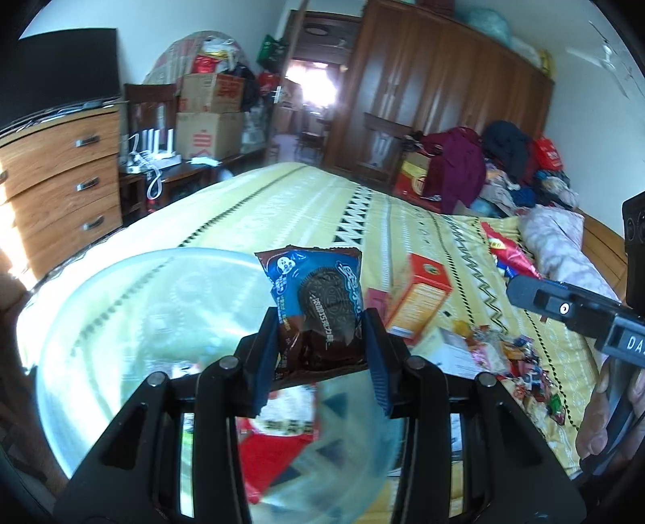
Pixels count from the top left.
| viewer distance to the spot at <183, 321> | 33.1 cm. |
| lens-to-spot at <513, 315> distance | 61.6 cm. |
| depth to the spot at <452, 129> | 150.8 cm. |
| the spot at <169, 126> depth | 120.3 cm. |
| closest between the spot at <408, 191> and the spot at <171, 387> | The spot at <171, 387>. |
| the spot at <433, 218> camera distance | 116.8 cm. |
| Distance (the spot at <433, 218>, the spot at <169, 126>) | 165.9 cm. |
